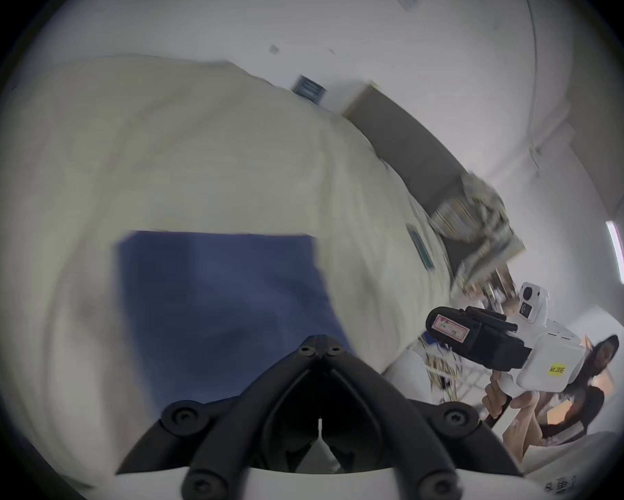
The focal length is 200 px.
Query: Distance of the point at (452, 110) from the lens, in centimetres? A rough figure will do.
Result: 106 centimetres
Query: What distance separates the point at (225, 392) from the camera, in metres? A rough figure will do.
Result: 0.13 metres
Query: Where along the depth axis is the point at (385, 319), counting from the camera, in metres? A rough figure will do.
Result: 0.31 metres
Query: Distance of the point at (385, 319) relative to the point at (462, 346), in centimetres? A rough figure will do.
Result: 17 centimetres
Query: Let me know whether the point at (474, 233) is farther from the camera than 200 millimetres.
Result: Yes
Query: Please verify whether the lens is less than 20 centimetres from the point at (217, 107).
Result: No
